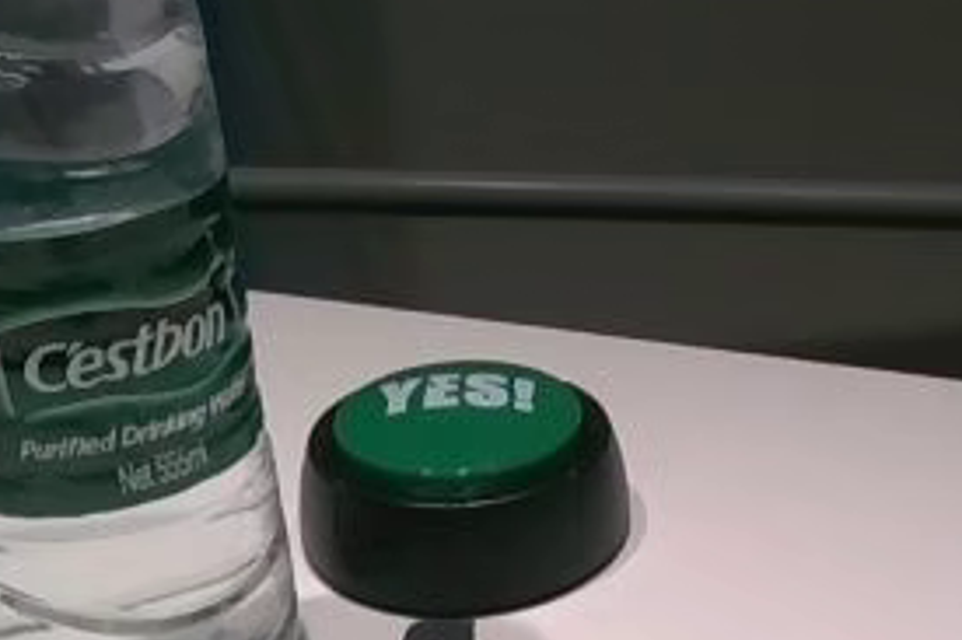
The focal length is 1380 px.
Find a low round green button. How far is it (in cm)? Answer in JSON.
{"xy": [463, 480], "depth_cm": 31.5}
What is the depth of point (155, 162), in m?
0.223
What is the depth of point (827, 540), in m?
0.351
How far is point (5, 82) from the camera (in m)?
0.204
